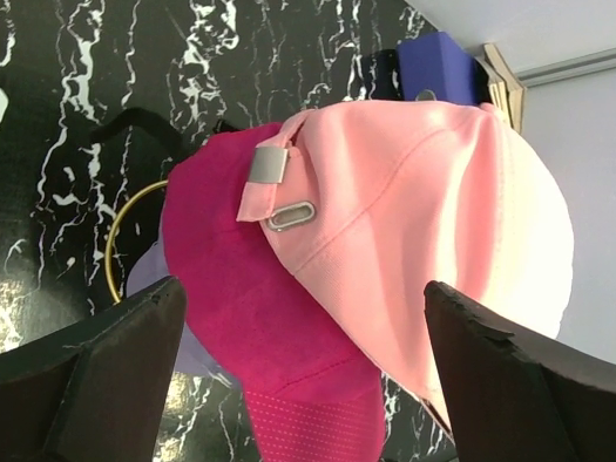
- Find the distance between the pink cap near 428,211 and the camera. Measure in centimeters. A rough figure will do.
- It's roughly 20 cm from the lens.
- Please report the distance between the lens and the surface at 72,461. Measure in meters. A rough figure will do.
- It's 0.08 m away.
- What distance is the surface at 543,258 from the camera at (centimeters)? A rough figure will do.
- The camera is 22 cm from the surface at 543,258.
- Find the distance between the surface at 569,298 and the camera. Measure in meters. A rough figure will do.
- 0.81 m from the camera.
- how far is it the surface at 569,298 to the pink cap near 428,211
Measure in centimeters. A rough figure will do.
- That's roughly 75 cm.
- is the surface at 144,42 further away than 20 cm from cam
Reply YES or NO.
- YES
